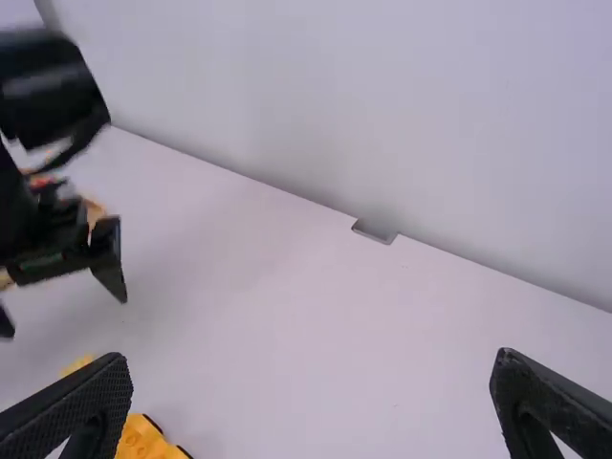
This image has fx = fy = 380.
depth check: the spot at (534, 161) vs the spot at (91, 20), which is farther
the spot at (91, 20)
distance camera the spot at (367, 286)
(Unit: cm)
approx. 48.2cm
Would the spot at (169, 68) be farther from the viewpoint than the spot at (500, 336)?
yes
